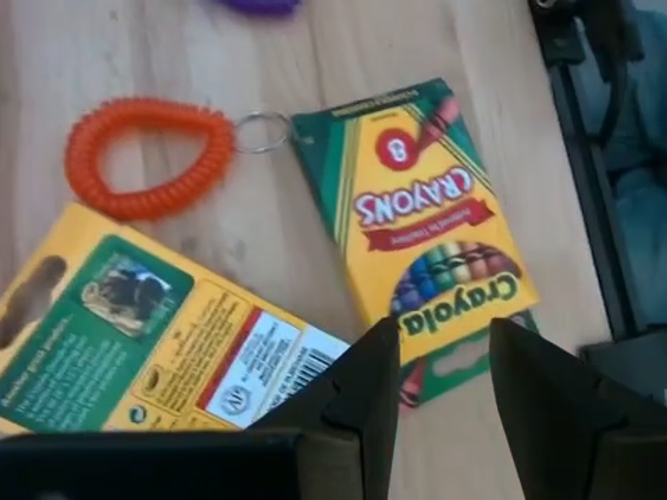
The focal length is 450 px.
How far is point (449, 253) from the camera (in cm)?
17.6
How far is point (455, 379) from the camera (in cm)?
18.0
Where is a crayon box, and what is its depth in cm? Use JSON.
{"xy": [395, 174], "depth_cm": 17.7}
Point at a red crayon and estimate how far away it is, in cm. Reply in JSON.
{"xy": [435, 127], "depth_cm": 18.6}
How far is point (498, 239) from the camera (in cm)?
18.4
